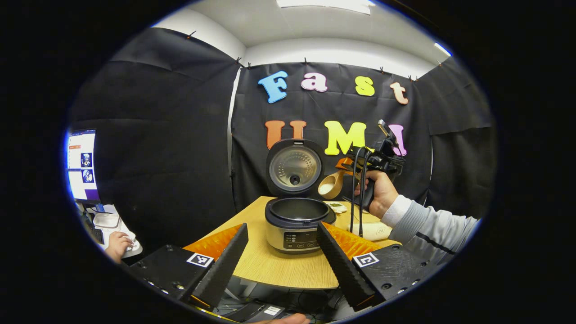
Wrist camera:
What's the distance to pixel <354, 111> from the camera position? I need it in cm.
From where the picture was taken, pixel <354, 111> is about 95.2 centimetres away.
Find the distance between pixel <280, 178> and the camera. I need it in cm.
Pixel <280, 178> sits 54.2 centimetres from the camera.
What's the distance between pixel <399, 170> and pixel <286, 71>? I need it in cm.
From pixel <399, 170> to pixel <286, 71> it is 123.0 centimetres.
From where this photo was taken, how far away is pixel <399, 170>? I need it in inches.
The camera is separated from pixel <399, 170> by 8.8 inches.
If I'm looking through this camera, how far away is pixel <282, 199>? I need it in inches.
The camera is separated from pixel <282, 199> by 19.9 inches.
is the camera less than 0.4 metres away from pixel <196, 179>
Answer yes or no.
No.
